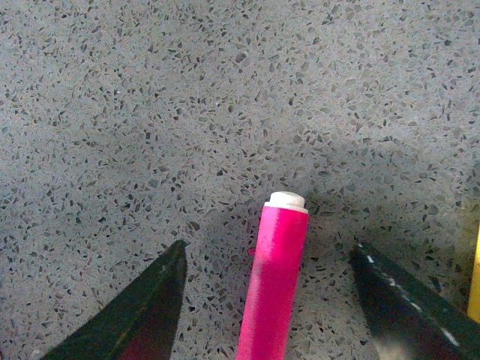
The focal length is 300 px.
Robot, is the pink pen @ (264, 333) under 2 inches from your finger tips? Reply YES or NO.
YES.
